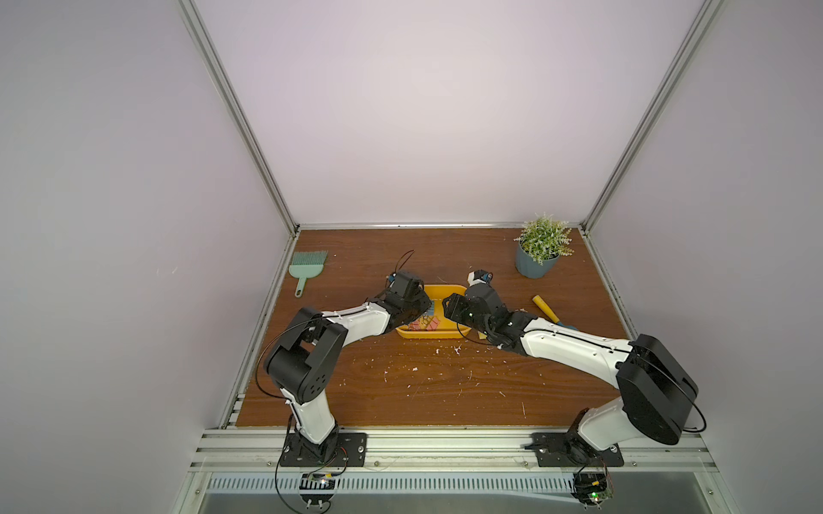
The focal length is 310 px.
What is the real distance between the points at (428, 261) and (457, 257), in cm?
10.9
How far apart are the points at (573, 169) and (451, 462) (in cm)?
97.8
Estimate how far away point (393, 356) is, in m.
0.899
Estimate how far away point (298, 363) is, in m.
0.489
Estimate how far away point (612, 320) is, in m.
0.983
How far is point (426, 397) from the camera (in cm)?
82.9
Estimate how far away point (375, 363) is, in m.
0.889
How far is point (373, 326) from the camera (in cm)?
64.2
